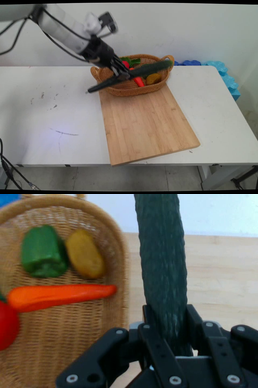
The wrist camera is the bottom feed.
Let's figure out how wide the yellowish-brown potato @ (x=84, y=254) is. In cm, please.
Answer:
I'd put it at 4.9 cm.
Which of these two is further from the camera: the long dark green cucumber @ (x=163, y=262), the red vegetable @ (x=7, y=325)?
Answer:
The more distant is the red vegetable.
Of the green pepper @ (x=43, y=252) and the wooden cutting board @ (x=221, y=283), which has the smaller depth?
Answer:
Going with the green pepper.
